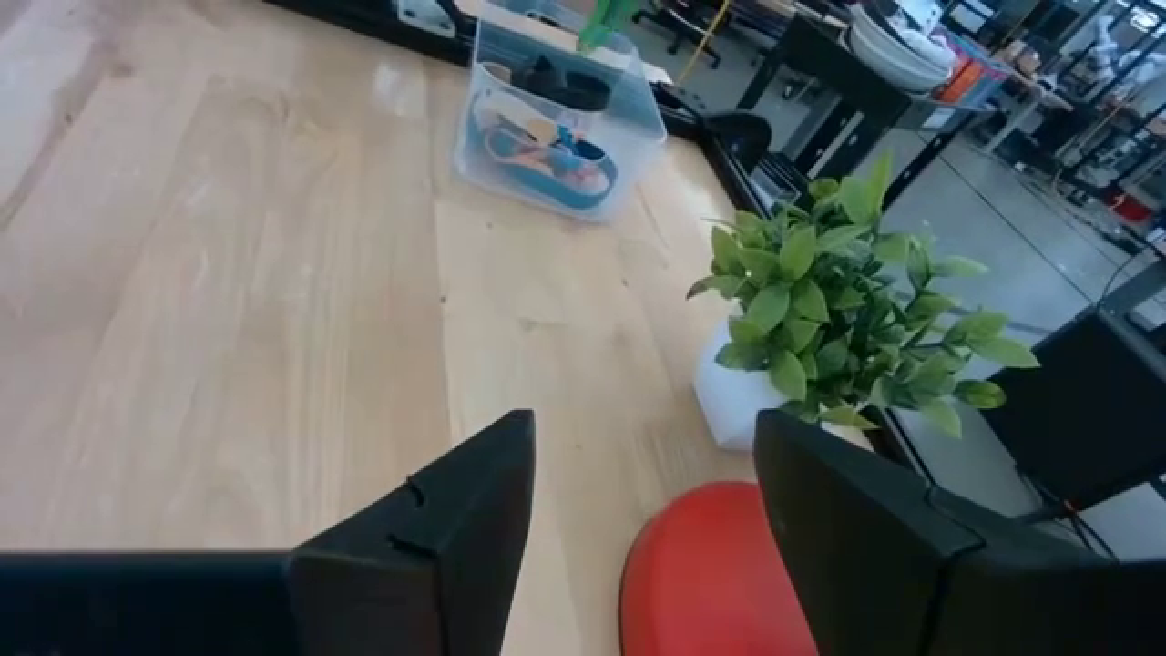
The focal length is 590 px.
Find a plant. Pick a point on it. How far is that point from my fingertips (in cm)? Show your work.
Where the fingertips would meet: pixel (644, 432), depth ≈ 10.9 cm
Plant: pixel (811, 245), depth ≈ 24.6 cm
Forward = object depth - fingertip depth = 24.6 - 10.9 = 13.7 cm
Right of the fingertips ≈ 8.3 cm
Down from the fingertips ≈ -5.5 cm
Distance = √(forward² + right² + down²) = √(13.7² + 8.3² + (-5.5)²) = 16.9 cm
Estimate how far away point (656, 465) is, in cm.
31.5
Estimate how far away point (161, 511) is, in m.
0.20
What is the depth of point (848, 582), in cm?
7.6
